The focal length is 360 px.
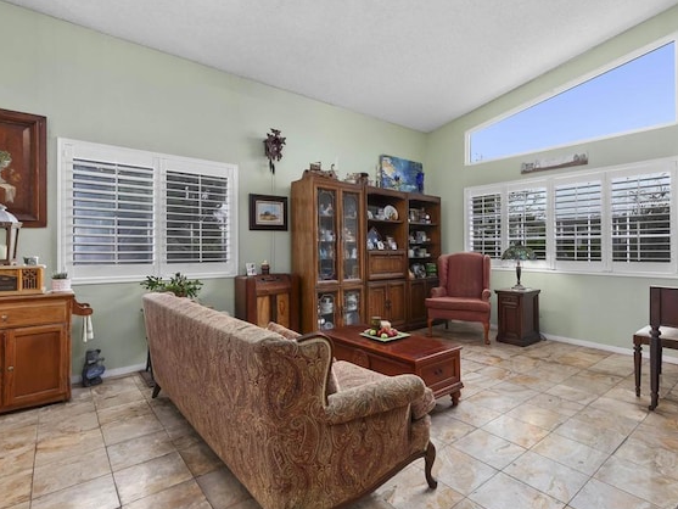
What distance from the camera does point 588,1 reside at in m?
3.60

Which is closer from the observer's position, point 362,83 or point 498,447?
point 498,447

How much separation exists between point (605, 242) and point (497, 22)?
9.52 ft

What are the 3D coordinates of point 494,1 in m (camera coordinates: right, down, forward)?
(1.49, -2.41, 3.43)

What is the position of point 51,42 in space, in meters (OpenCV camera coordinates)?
(-2.62, -1.94, 3.35)

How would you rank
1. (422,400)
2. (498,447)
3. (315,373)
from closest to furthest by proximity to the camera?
(315,373), (422,400), (498,447)

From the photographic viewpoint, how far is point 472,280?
206 inches

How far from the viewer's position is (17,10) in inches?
127

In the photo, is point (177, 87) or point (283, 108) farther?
point (283, 108)

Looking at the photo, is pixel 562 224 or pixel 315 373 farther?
pixel 562 224

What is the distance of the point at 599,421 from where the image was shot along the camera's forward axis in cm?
262

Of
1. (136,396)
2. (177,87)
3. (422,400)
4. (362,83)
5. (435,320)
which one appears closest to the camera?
(422,400)

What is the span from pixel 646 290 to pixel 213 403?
15.9ft

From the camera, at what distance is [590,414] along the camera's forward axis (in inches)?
108

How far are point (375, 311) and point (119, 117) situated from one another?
377cm

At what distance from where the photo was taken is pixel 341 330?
361cm

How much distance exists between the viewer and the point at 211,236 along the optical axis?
13.9 ft

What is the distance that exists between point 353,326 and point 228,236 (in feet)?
6.08

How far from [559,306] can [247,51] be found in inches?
198

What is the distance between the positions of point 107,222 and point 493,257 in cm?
513

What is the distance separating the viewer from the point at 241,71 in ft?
14.1

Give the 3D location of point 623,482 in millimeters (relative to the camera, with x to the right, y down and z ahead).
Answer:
(1557, 1247, 1941)

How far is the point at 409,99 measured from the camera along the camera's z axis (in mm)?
5263
